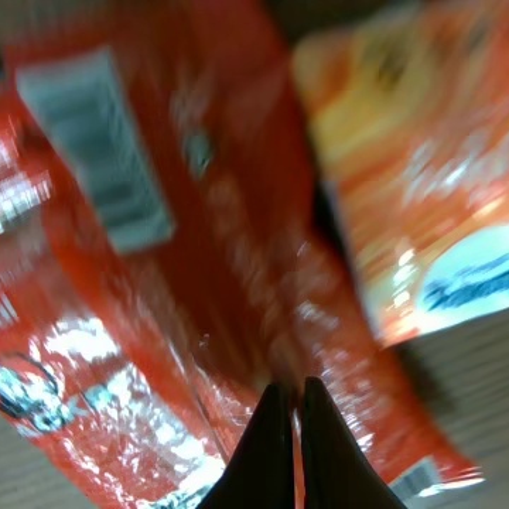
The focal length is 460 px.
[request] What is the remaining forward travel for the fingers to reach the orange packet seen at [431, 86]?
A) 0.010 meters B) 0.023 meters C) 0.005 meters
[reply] B
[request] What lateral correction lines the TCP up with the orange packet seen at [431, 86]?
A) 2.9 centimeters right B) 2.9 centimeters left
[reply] A
